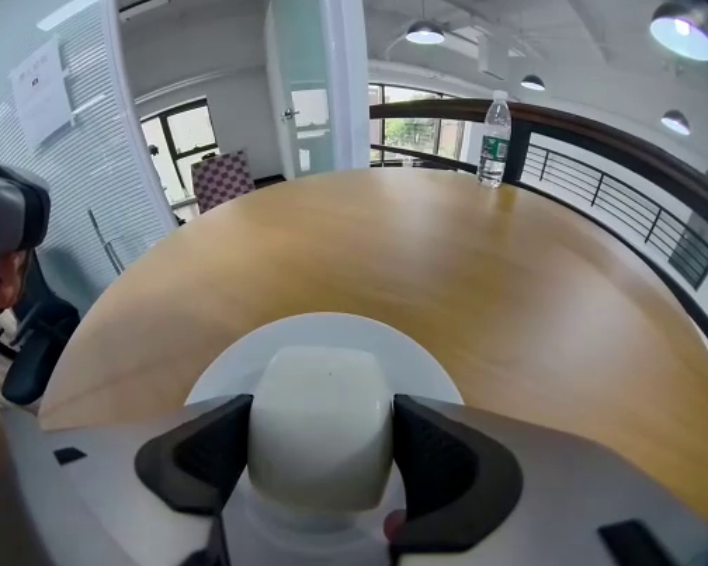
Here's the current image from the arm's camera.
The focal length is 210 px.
Operator: depth check: pixel <422, 388> beyond the white plate at <360, 333>?
Robot: no
Operator: Which of the two, pixel <322, 198> or pixel <346, 482>, is further from the camera?
Robot: pixel <322, 198>
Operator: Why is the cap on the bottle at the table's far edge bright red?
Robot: It isn't red; the cap is white.
Operator: Is pixel <315, 263> set back farther from the camera than pixel <325, 344>?
Robot: yes
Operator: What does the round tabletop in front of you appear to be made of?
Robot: The tabletop appears to be made of wood or a wood-look material.
Operator: Looking at this photo, is pixel <269, 104> or pixel <325, 329> farther from where the picture was taken?
Robot: pixel <269, 104>
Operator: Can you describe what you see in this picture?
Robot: My gripper is holding a whitish, rounded block-like object over a white plate on a round table, with a clear bottle near the far edge and a railing, a glass door and windows beyond.
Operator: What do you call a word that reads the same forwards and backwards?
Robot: A word that reads the same in both directions is called a palindrome.
